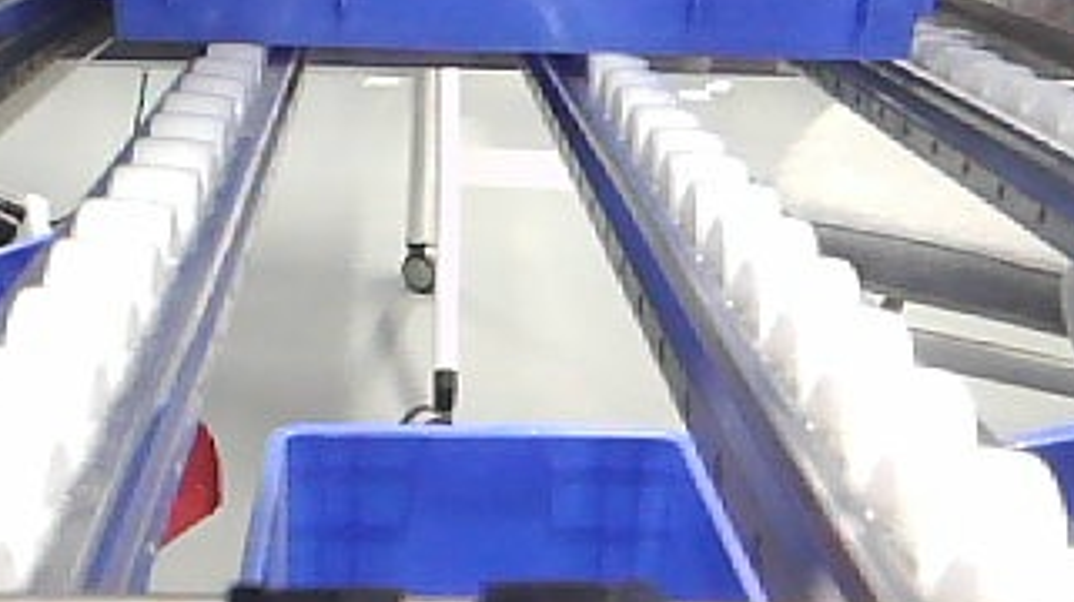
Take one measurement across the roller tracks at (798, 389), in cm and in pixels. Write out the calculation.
True size ≈ 5.0 cm
Opposite edges: (713, 473), (880, 309)
Size in pixels = √((880 - 713)² + (473 - 309)²) = 234 px
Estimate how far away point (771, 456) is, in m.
0.316
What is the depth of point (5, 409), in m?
0.289
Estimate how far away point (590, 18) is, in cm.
65.4
